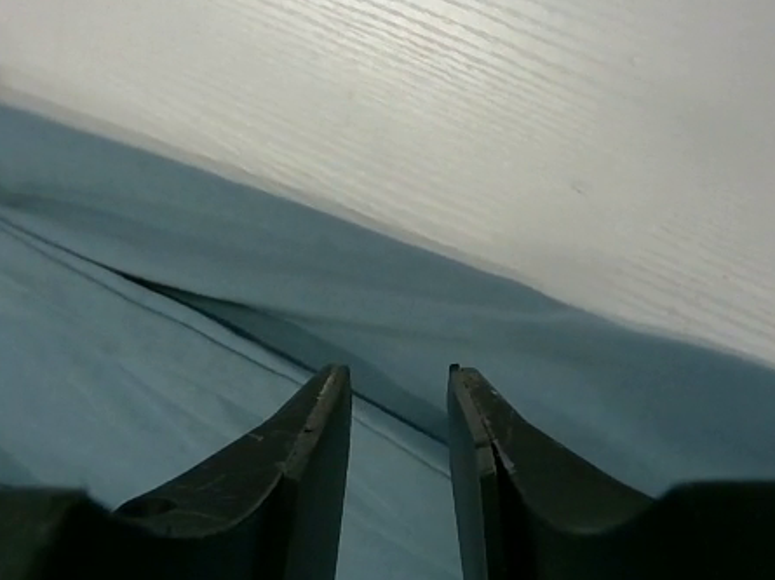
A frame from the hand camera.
The horizontal offset in the image from the tool tip to the cloth located at (79,309) is eleven centimetres to the left.
The forward distance from the fingertips along the approach axis to the cloth located at (79,309) is six centimetres.
